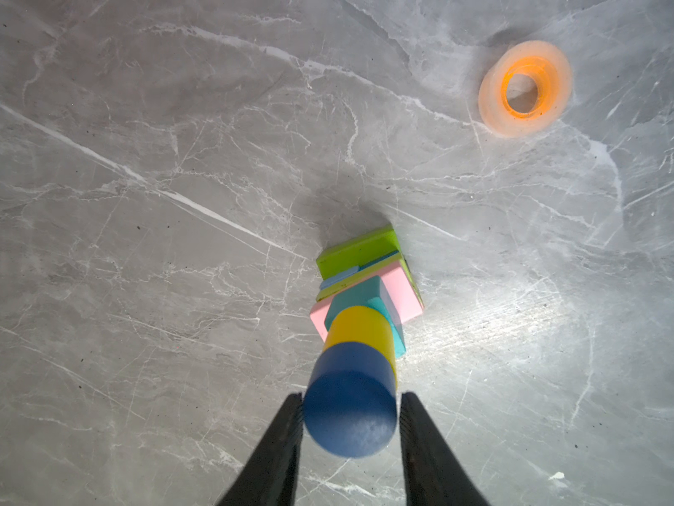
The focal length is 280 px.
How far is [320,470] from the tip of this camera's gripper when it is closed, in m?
0.24

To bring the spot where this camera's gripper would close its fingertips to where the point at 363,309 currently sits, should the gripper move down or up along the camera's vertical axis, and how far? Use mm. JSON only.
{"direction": "up", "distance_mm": 26}

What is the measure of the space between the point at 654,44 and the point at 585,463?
0.31m

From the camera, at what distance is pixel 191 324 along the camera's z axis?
271mm

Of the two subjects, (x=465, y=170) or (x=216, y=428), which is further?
(x=216, y=428)

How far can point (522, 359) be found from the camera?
0.757 ft

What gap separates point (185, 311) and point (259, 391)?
0.10 m

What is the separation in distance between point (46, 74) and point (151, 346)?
0.23 m

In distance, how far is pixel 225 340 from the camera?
269 millimetres

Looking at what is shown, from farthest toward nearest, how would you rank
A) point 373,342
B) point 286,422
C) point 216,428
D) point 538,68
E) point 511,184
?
point 216,428 → point 511,184 → point 538,68 → point 373,342 → point 286,422

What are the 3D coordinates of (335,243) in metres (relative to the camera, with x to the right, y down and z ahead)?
(-0.001, -0.008, 0.234)

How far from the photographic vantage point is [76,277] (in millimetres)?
279

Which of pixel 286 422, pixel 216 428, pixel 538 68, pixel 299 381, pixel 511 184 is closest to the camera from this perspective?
pixel 286 422

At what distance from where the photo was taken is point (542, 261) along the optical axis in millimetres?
212

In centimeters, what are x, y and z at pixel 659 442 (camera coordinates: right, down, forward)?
(27.4, 15.0, 22.8)

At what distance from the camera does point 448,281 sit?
0.23 metres

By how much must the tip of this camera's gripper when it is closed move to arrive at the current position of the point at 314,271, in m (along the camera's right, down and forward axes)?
(-0.023, -0.035, 0.147)

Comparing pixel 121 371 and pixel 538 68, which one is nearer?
pixel 538 68

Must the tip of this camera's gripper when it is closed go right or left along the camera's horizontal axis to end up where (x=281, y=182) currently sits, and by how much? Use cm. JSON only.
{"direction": "left", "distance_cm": 4.8}

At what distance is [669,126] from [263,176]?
292 mm

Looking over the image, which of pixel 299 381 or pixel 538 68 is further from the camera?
pixel 299 381

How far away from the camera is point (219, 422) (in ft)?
0.95

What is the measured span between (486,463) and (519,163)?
0.25 meters

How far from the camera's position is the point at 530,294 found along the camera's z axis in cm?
21.9

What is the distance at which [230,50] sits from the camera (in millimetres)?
215

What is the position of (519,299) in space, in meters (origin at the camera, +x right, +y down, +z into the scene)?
(0.147, 0.035, 0.221)

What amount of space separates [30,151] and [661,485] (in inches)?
24.11
